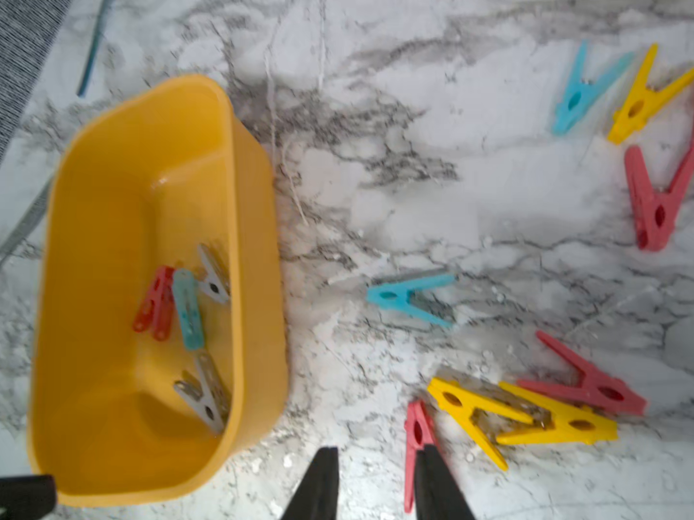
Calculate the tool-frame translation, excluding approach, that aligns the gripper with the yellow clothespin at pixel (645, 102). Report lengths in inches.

right 5.9 in / up 3.6 in

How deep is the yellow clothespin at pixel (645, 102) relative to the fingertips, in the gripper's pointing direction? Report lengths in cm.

14.3 cm

